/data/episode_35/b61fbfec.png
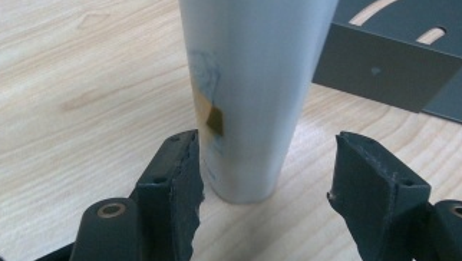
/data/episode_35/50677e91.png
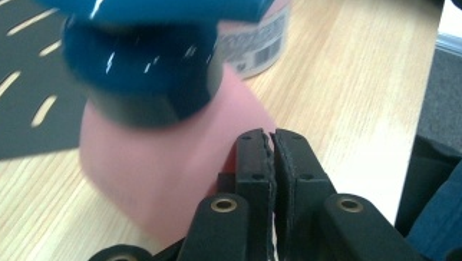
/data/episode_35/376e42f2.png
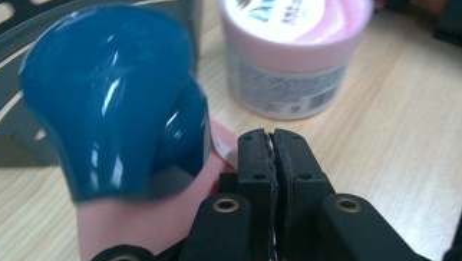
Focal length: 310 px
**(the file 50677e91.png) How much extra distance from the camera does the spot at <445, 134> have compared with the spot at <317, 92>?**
611 mm

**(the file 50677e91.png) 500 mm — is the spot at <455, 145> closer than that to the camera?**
No

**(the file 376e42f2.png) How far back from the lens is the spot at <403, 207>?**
192 mm

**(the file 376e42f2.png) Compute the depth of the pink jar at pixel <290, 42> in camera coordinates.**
179 mm

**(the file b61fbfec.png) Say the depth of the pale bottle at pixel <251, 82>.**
83 mm

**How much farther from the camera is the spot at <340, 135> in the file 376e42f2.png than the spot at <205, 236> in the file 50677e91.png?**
162 mm

